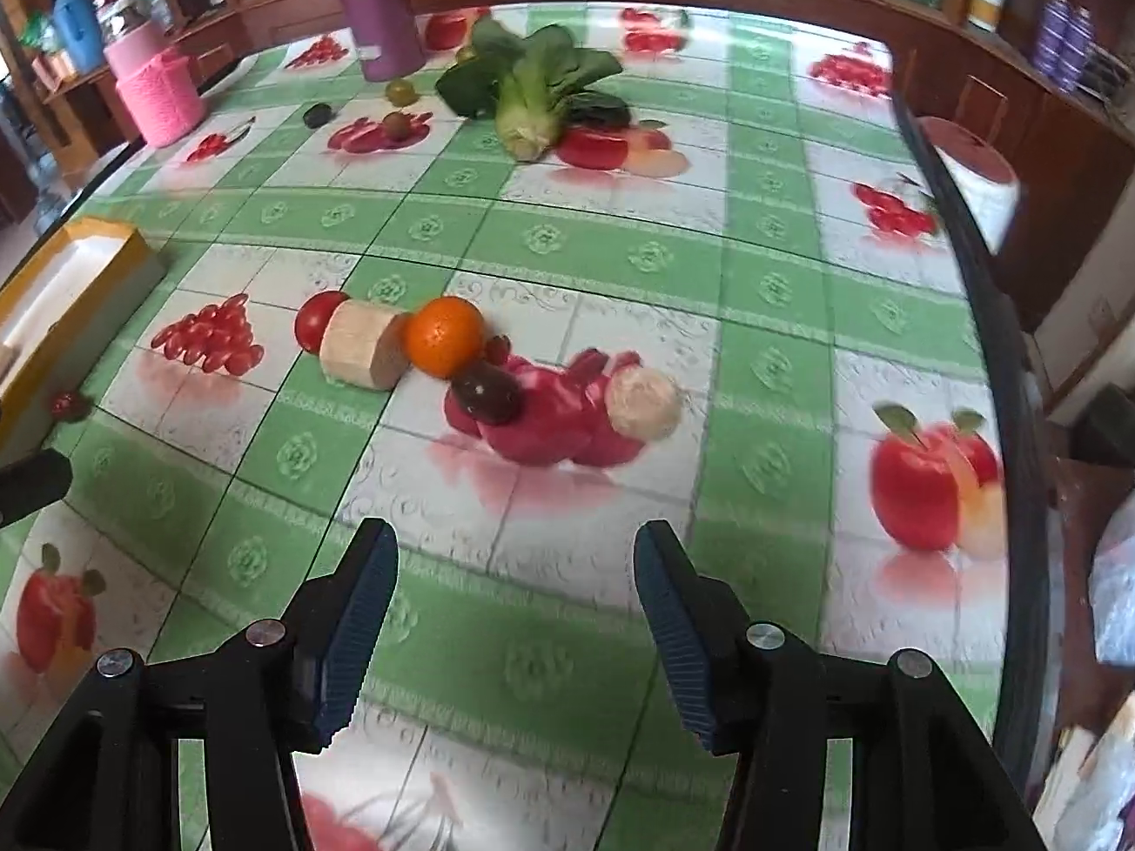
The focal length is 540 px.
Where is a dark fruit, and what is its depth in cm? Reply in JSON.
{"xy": [486, 390], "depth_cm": 20.7}
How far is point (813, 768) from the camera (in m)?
0.05
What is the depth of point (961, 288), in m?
0.23
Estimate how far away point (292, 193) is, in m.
0.34
